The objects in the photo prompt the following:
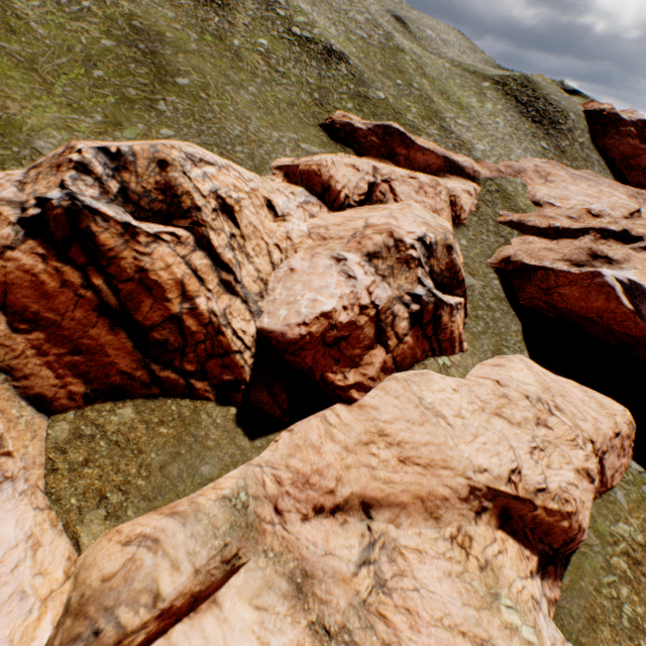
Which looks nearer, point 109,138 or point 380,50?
point 109,138

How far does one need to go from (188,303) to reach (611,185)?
55.7m

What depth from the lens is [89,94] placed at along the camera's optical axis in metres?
24.3

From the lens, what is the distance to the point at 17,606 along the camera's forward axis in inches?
383

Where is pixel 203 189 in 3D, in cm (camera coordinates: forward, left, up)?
(1620, 600, 671)

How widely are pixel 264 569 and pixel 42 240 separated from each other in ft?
52.3

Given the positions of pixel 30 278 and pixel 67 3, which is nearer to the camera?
pixel 30 278

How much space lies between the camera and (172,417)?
1508 cm

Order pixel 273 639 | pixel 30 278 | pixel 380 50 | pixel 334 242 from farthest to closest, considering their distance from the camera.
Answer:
1. pixel 380 50
2. pixel 334 242
3. pixel 30 278
4. pixel 273 639

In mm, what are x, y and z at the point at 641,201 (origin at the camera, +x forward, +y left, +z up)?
(42875, -42272, 16145)

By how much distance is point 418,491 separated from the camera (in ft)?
49.7

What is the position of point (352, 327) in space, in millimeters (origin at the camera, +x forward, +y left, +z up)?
(17094, -1576, -240)

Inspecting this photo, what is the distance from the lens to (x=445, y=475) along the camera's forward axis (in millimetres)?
15648

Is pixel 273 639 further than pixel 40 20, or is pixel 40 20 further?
pixel 40 20

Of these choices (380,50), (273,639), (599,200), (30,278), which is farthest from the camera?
(380,50)

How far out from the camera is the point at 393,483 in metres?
15.0

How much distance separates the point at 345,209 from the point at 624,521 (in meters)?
27.5

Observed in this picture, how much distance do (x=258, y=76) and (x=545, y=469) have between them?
4134 centimetres

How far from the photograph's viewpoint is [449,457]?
16094 millimetres

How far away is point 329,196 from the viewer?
82.6 feet

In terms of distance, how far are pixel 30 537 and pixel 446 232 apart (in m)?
24.4

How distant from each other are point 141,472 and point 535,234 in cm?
3795

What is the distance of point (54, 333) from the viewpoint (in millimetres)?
13453
